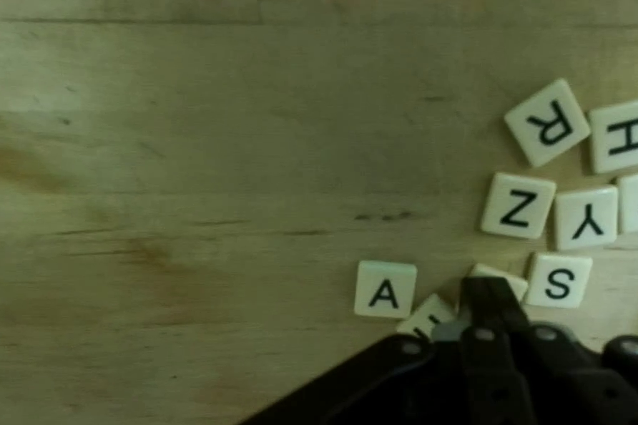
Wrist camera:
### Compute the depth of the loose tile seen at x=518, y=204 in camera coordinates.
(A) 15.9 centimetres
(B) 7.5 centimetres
(A)

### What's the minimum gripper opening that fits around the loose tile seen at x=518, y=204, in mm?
20 millimetres

